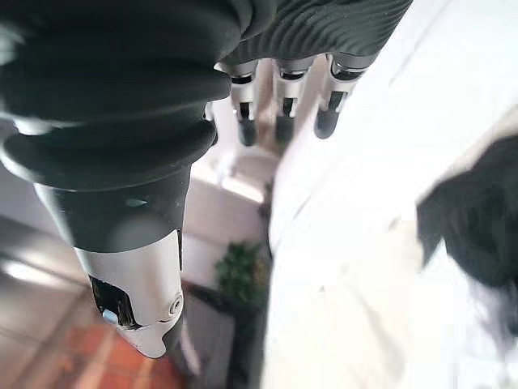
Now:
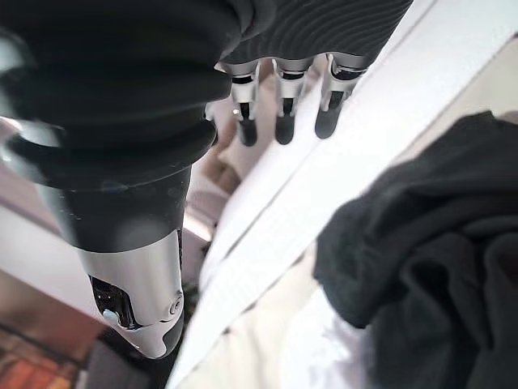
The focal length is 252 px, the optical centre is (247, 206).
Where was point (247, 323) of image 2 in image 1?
[347, 283]
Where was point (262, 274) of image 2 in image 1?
[350, 236]
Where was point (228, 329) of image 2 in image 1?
[323, 287]
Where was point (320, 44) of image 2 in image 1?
on the gripper
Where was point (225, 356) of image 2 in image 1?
[328, 311]
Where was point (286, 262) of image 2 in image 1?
[380, 226]
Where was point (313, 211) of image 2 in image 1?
[403, 171]
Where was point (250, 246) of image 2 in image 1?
[325, 207]
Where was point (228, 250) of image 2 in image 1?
[297, 211]
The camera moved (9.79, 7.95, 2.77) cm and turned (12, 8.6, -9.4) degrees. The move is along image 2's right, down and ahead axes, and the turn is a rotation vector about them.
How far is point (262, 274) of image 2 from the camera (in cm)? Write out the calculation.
Match in image 1: (350, 236)
Lens distortion: small
Without the rotation = (350, 236) rotated by (-12, -8.6, 9.4) degrees = (302, 303)
Shift in x = 302 − 262 = 40 px
Pixels from centre = 302 − 247 = 55 px
Depth = (focal length × move right − pixels from centre × move ahead) ÷ shift = (252 × 9.79 − 55 × 2.77) ÷ 40 = (2467.08 − 152.35) ÷ 40 = 2314.73 ÷ 40 = 57.9 cm
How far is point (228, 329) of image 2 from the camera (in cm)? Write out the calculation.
Match in image 1: (323, 287)
Lens distortion: small
Without the rotation = (323, 287) rotated by (-12, -8.6, 9.4) degrees = (269, 356)
Shift in x = 269 − 228 = 41 px
Pixels from centre = 269 − 247 = 22 px
Depth = (focal length × move right − pixels from centre × move ahead) ÷ shift = (252 × 9.79 − 22 × 2.77) ÷ 41 = (2467.08 − 60.94) ÷ 41 = 2406.14 ÷ 41 = 58.7 cm
